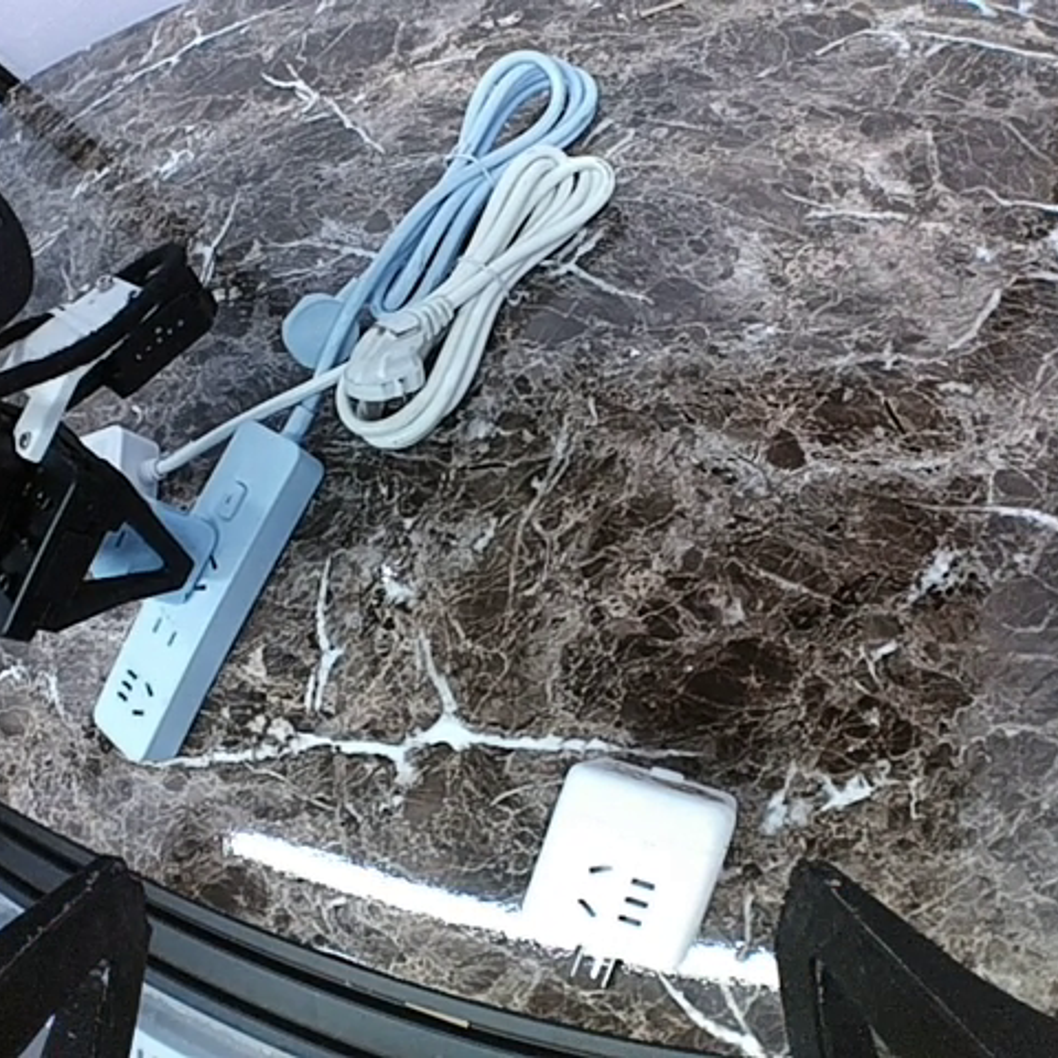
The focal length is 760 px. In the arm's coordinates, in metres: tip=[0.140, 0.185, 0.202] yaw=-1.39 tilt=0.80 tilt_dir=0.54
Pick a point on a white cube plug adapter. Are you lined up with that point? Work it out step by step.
White cube plug adapter: pixel (638, 843)
Going straight down, the gripper lands at: (622, 818)
Gap right in the image ≈ 0.006 m
Gap up in the image ≈ -0.008 m
Image right, in the arm's axes = (cos(yaw), sin(yaw)) = (cos(-1.39), sin(-1.39)) = (0.180, -0.984)
Image up, in the arm's axes = (-sin(yaw), cos(yaw)) = (0.984, 0.180)
Move = gap right * image right + gap up * image up = 0.006 * (0.180, -0.984) + (-0.008) * (0.984, 0.180) = (-0.007, -0.007) m
New position = tip + move = (0.140, 0.185) + (-0.007, -0.007) = (0.133, 0.178) m
Distance to move = sqrt((-0.007)^2 + (-0.007)^2) = 0.010 m
Lined up (within 0.02 m)? 0.010 < 0.02, so yes
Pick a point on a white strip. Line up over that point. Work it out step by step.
White strip: pixel (710, 959)
Going straight down, the gripper lands at: (622, 818)
Gap right in the image ≈ 0.026 m
Gap up in the image ≈ -0.064 m
Image right, in the arm's axes = (cos(yaw), sin(yaw)) = (cos(-1.39), sin(-1.39)) = (0.180, -0.984)
Image up, in the arm's axes = (-sin(yaw), cos(yaw)) = (0.984, 0.180)
Move = gap right * image right + gap up * image up = 0.026 * (0.180, -0.984) + (-0.064) * (0.984, 0.180) = (-0.058, -0.037) m
New position = tip + move = (0.140, 0.185) + (-0.058, -0.037) = (0.082, 0.148) m
Distance to move = sqrt((-0.058)^2 + (-0.037)^2) = 0.069 m
Lined up already (within 0.02 m)? 0.069 >= 0.02, so no
